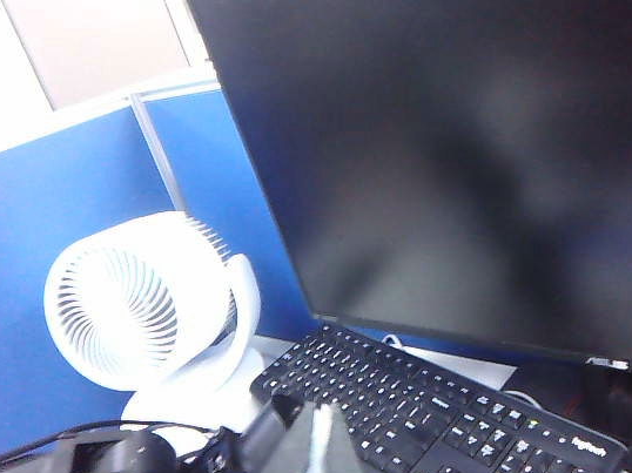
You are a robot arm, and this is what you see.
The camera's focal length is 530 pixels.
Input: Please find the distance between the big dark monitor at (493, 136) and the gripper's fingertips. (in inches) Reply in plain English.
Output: I estimate 12.0 inches.
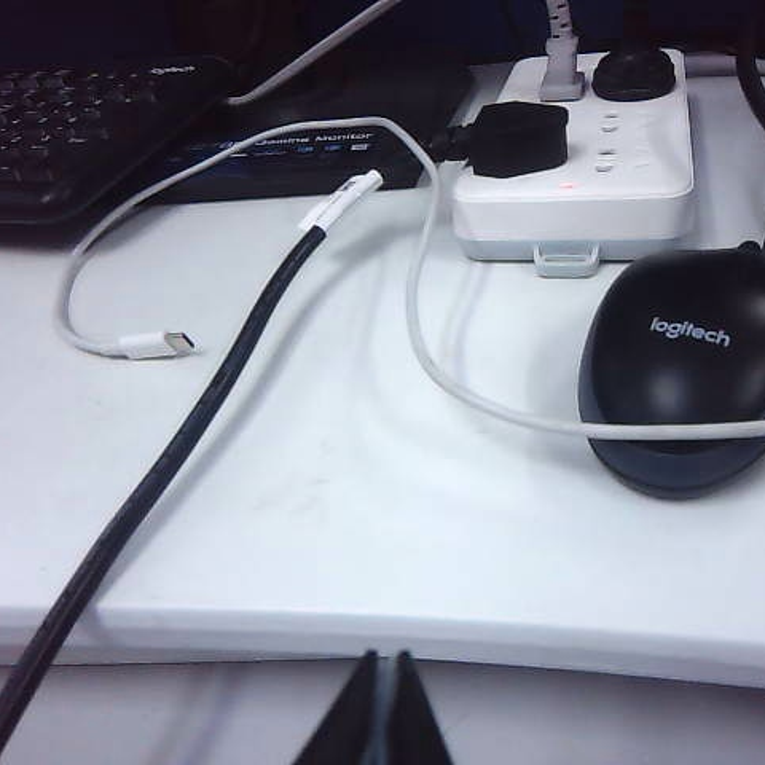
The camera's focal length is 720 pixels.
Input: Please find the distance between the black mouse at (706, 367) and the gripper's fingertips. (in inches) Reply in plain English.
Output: I estimate 4.5 inches.
